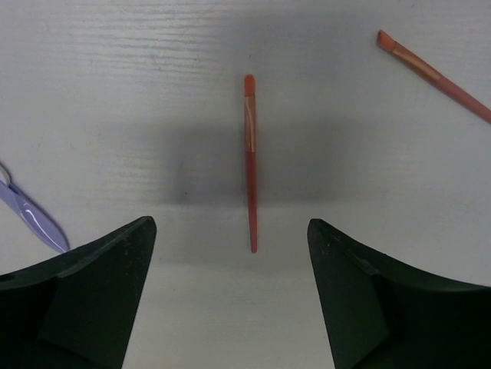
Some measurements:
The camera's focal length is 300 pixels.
<question>Annotating this image, I draw a line starting at the gripper and ending at the purple stick near (31, 217). Does it head right or left?</question>
<answer>Left</answer>
<question>Would the purple stick near (31, 217) be cut away before the middle if you cropped the photo bit by bit from its right side?</question>
<answer>No</answer>
